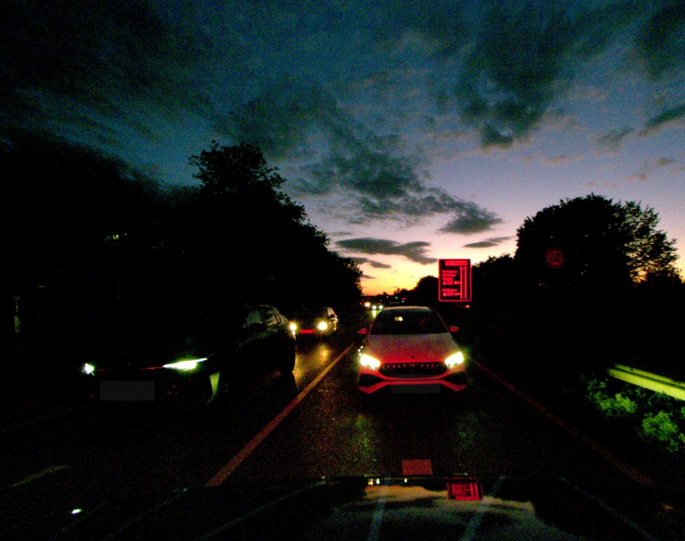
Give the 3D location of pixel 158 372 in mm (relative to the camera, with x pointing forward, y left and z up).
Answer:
(4559, 2295, -1308)

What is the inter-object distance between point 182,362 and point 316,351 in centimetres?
762

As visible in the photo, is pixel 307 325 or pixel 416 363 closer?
pixel 416 363

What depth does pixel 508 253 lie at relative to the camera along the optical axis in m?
53.8

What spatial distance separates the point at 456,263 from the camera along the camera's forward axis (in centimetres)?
2541

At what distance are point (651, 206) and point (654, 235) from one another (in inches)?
97.2

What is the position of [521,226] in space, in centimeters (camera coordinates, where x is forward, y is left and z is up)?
(3830, -2127, 523)

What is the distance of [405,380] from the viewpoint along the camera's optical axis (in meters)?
4.93

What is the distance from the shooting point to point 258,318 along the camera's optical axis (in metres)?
6.92

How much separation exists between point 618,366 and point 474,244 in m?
21.8

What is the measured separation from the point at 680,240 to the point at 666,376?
31.8 meters

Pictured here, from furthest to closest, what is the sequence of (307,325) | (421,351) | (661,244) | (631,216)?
(631,216) → (661,244) → (307,325) → (421,351)

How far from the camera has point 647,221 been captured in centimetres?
2715

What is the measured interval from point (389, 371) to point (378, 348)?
89 centimetres

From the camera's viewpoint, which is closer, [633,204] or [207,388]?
[207,388]

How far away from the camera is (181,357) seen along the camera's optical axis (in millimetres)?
4902

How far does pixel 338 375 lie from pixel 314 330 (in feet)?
22.0

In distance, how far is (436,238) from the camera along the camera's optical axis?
83.7 feet

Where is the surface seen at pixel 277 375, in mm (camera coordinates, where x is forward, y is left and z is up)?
(6968, 1292, -2132)

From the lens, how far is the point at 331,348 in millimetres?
12751

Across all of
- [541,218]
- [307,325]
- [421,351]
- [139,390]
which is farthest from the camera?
[541,218]

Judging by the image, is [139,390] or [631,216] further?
[631,216]

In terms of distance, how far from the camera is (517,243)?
39765 millimetres
